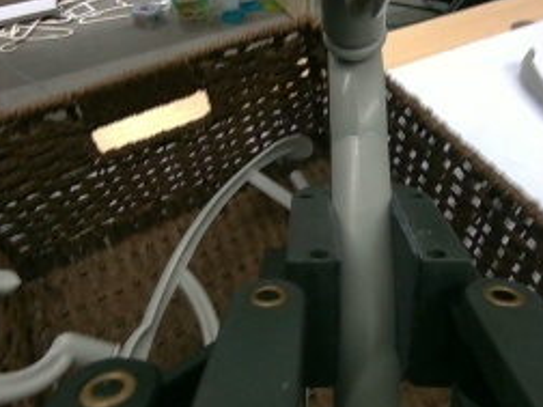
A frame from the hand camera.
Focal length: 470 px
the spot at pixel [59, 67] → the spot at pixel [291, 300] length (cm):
195.0
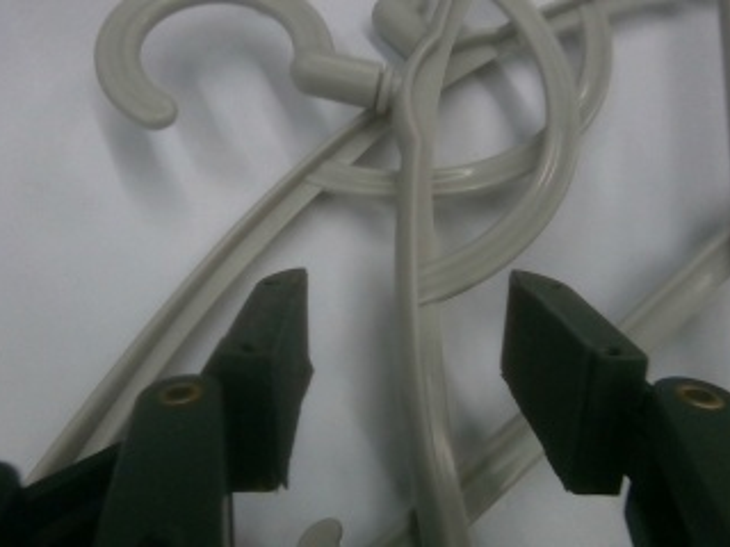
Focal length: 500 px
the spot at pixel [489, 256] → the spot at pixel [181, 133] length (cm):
10.2
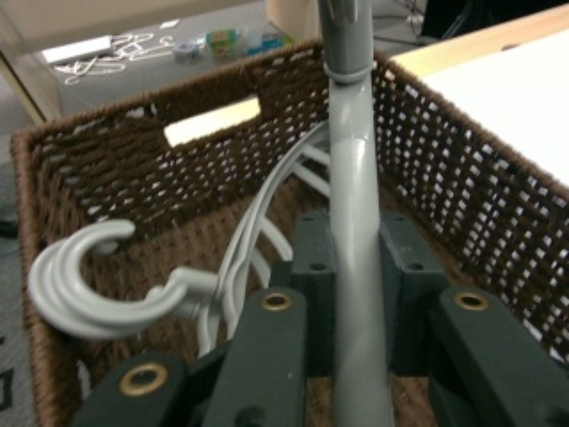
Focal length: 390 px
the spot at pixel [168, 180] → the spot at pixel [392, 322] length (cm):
28.1
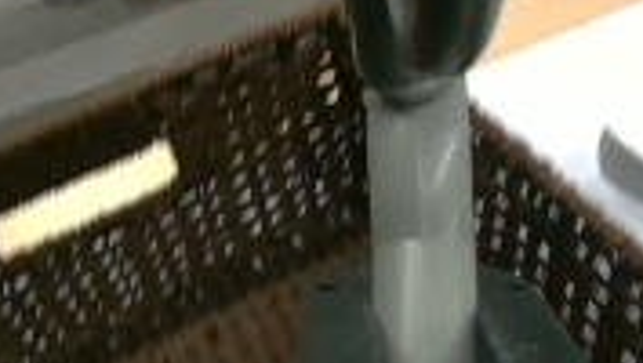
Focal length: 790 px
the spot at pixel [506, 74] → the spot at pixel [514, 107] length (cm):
3.3
